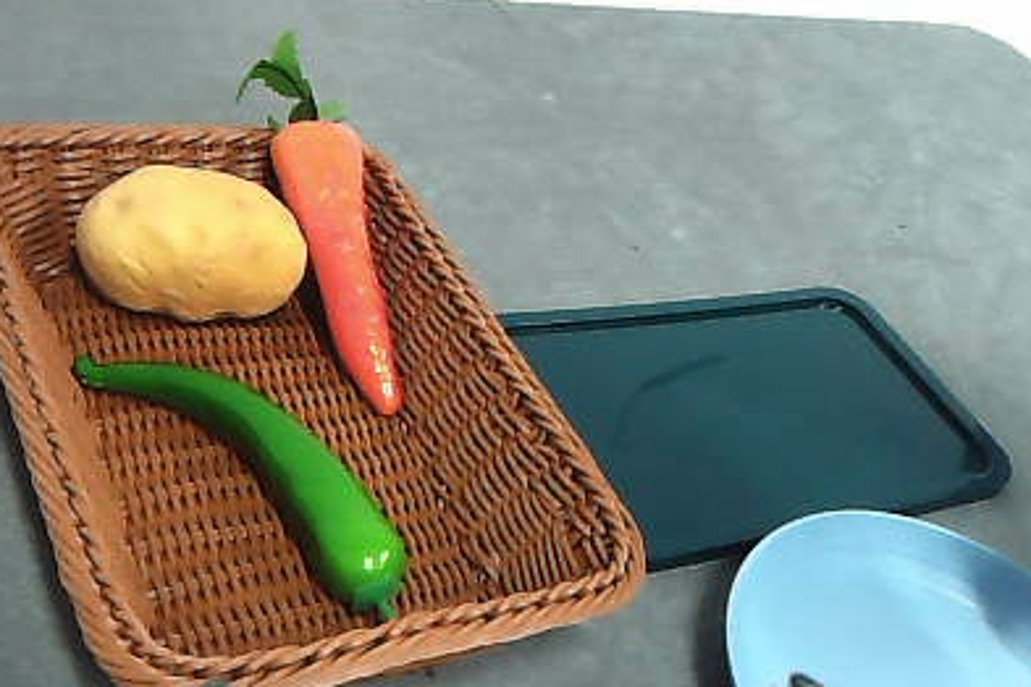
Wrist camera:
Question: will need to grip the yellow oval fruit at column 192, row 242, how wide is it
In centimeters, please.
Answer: 6.1 cm

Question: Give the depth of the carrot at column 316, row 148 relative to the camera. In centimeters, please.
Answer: 52.0 cm

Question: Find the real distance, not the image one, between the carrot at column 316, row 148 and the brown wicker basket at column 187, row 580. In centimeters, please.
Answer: 20.8 cm

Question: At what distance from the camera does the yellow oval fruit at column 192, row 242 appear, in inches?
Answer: 18.8 in

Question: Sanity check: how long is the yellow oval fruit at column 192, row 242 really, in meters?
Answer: 0.089 m

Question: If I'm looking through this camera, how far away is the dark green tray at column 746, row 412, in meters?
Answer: 0.606 m

